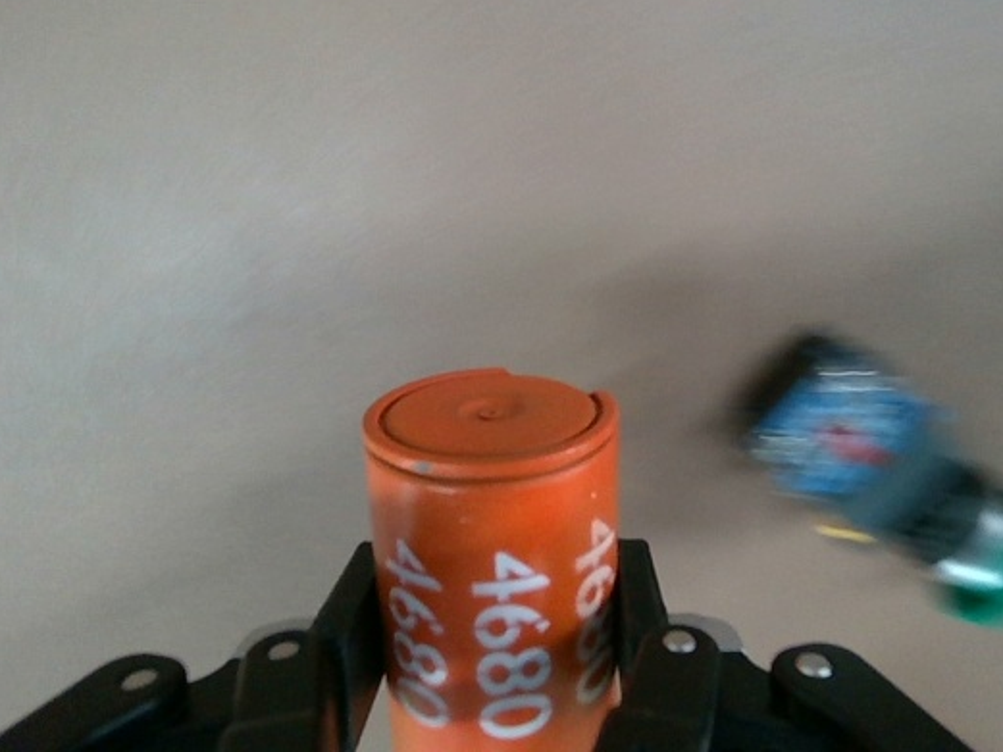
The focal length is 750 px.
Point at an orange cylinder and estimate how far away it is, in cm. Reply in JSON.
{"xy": [491, 464], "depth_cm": 11.3}
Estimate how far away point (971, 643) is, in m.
0.211
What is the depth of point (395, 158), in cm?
19.3
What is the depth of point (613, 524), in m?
0.130
